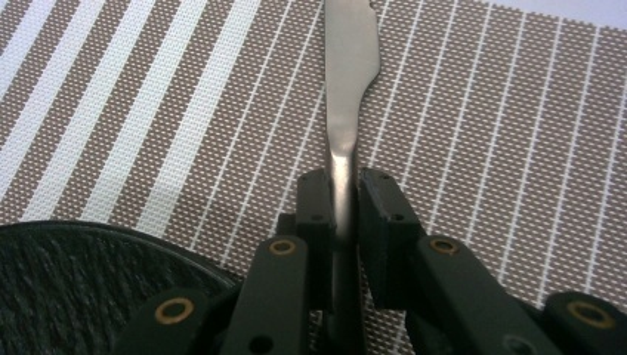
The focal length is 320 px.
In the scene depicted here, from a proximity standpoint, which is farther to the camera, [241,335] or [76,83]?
[76,83]

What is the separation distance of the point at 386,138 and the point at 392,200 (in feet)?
0.14

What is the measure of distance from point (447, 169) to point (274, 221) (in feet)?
0.21

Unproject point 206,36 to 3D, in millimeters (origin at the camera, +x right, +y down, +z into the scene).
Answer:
(-44, -59, 133)

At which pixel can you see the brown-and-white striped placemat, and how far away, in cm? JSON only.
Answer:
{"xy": [479, 133], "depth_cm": 11.4}

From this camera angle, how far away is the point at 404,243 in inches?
2.82

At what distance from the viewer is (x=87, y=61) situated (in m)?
0.14

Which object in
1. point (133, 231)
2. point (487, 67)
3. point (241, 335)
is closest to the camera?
point (241, 335)

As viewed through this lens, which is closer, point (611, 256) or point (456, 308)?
point (456, 308)

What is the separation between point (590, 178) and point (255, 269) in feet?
0.38

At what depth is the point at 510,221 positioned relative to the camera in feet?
0.35

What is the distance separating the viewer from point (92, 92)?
0.432 feet

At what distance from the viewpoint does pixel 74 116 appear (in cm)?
13.0

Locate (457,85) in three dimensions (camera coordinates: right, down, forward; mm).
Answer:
(54, -34, 119)

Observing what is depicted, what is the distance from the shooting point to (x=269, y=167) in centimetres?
11.9

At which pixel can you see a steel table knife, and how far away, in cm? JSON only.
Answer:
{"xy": [348, 73], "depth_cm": 10.1}

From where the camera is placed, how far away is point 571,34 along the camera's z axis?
0.388 feet

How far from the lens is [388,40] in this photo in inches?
4.87

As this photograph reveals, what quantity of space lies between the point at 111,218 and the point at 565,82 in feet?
0.57
